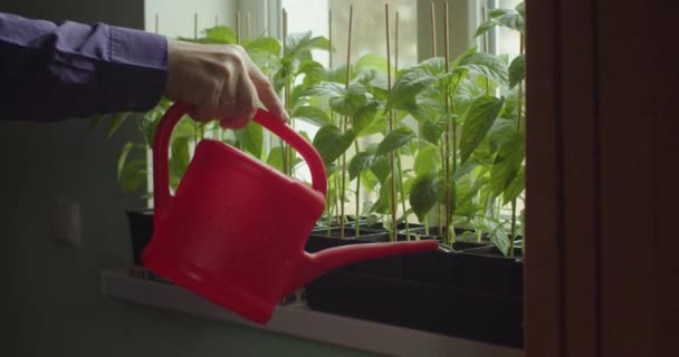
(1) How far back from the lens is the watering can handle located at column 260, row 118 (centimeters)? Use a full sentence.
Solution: The camera sees the watering can handle located at column 260, row 118 at a depth of 136 centimeters.
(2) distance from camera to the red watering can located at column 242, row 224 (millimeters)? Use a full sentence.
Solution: Along the camera's viewing axis, the red watering can located at column 242, row 224 is 1275 millimeters out.
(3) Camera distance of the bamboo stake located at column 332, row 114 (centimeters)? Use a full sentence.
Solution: The camera is separated from the bamboo stake located at column 332, row 114 by 184 centimeters.
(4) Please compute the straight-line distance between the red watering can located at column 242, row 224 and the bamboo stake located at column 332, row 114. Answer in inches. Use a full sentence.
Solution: The distance of the red watering can located at column 242, row 224 from the bamboo stake located at column 332, row 114 is about 23 inches.
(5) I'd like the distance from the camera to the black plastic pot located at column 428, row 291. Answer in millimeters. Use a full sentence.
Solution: The black plastic pot located at column 428, row 291 sits 1568 millimeters from the camera.
